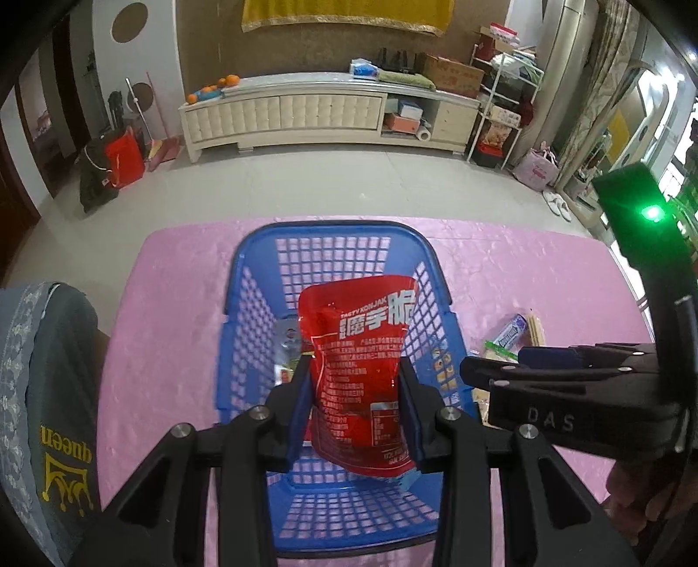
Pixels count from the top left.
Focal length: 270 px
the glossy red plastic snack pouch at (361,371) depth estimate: 93 mm
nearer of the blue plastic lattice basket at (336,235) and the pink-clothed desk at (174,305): The blue plastic lattice basket
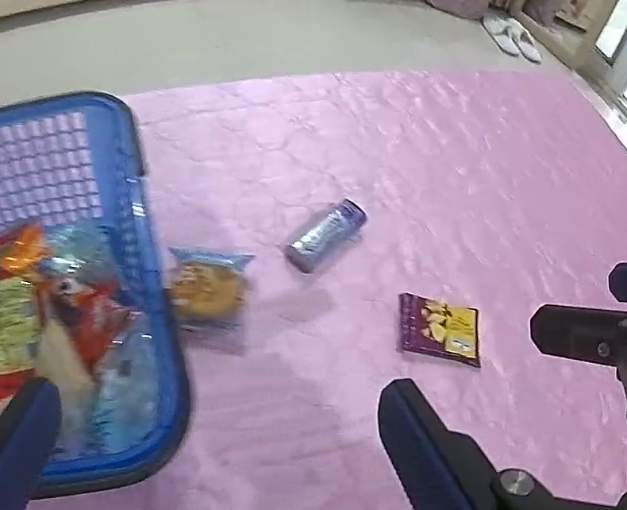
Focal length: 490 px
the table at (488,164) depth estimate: 533 mm
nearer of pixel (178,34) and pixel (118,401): Pixel (118,401)
